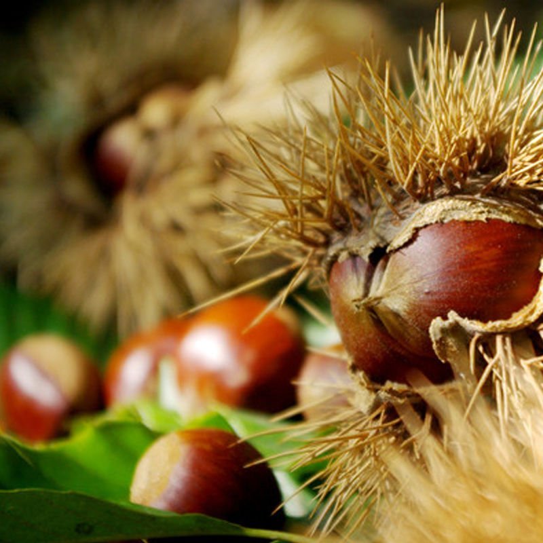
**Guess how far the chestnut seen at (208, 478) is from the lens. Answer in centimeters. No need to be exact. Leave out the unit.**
22

